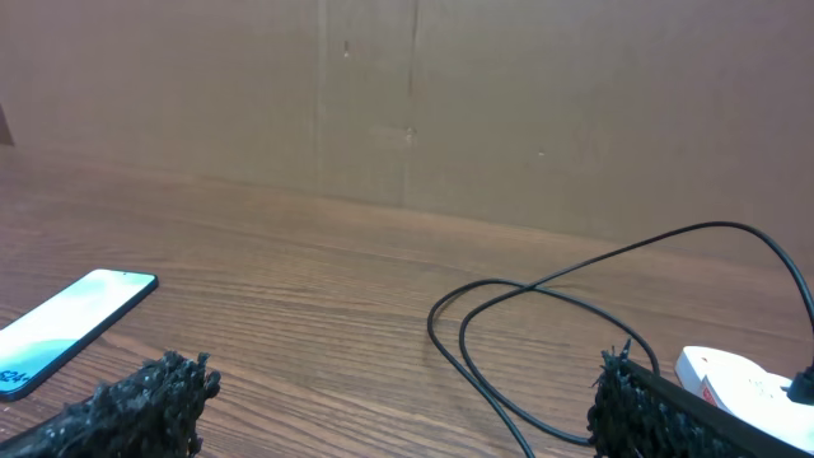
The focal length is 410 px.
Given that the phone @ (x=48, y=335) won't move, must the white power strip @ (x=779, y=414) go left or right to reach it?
left

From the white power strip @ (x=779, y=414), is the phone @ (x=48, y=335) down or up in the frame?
up

